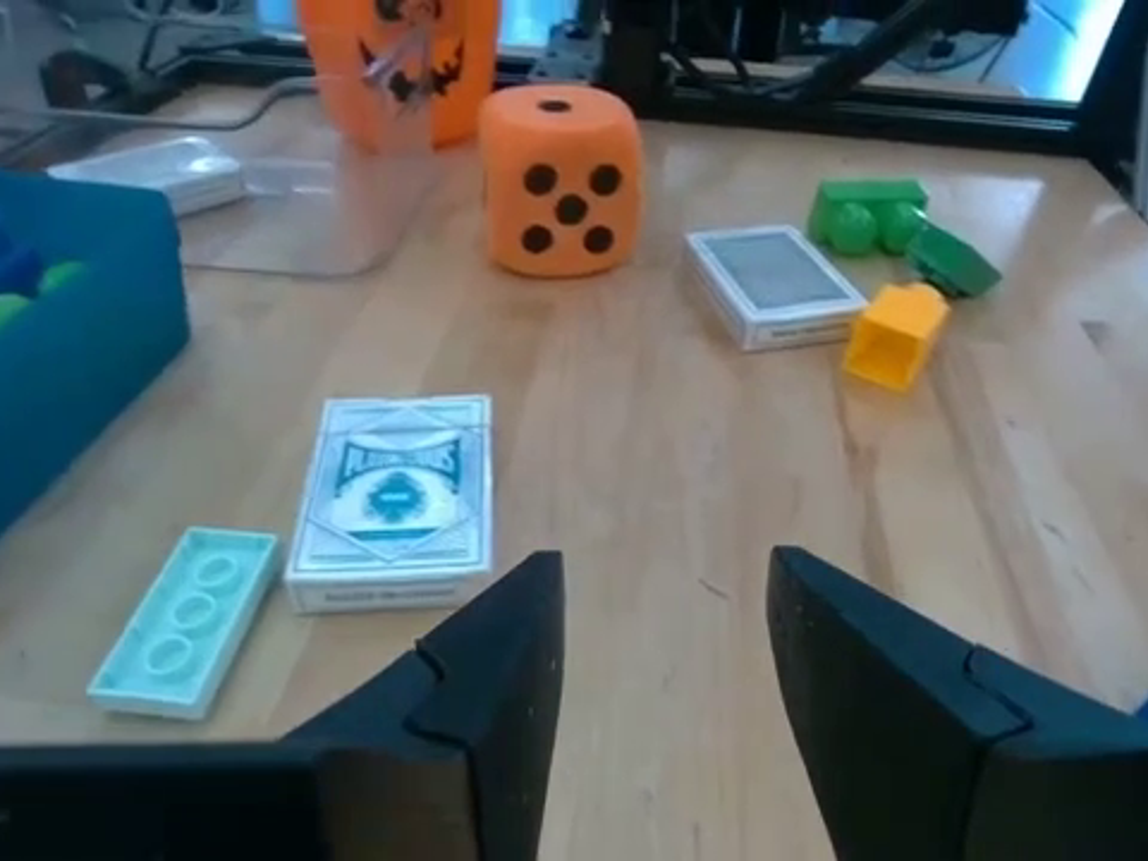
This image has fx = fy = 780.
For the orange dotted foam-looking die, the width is 3.2 in.
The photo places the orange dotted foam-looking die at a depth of 15.2 in.
